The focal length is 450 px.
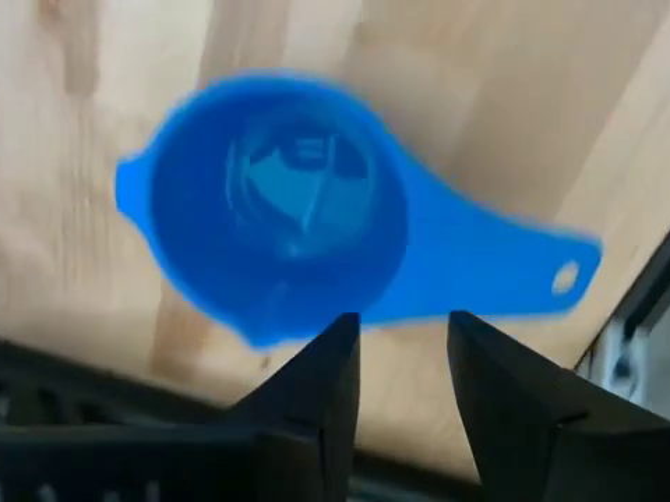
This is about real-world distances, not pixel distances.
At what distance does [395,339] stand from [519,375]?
139mm

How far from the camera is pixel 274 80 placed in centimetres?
12.6

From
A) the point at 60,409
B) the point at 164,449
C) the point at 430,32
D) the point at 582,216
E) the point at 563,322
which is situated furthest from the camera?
the point at 60,409

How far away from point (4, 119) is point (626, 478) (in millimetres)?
219

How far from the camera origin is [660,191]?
0.162 meters

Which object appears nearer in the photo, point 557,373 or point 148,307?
point 557,373

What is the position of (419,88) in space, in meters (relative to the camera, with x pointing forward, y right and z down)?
(0.157, 0.030, -0.057)

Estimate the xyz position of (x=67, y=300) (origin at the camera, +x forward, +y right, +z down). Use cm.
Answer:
(21.5, -12.2, 2.3)

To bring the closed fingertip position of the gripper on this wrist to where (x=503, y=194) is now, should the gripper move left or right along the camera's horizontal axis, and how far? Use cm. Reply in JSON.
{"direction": "right", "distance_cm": 4.7}

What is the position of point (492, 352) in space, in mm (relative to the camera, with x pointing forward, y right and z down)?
(78, 28, 18)

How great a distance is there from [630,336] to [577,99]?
0.352ft

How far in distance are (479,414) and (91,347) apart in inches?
8.05

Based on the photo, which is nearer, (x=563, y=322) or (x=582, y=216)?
(x=582, y=216)

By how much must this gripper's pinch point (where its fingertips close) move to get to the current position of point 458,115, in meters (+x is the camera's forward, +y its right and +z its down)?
(0.051, 0.027, -0.069)

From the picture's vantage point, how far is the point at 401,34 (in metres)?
0.151

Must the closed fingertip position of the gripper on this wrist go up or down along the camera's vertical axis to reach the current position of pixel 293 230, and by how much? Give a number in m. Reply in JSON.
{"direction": "up", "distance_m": 0.028}

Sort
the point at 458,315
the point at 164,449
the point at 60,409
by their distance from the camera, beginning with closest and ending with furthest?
the point at 164,449, the point at 458,315, the point at 60,409

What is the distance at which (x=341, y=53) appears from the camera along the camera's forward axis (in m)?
0.155

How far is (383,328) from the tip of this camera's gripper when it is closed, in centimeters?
9.8

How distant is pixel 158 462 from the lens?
37mm

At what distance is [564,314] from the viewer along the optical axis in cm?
18.9

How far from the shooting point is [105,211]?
19.3cm

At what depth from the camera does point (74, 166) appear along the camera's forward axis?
186mm

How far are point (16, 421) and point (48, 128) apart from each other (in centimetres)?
13.2

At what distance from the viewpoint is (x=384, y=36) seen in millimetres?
152

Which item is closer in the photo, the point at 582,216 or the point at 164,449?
the point at 164,449

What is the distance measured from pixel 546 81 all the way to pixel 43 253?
0.215 metres
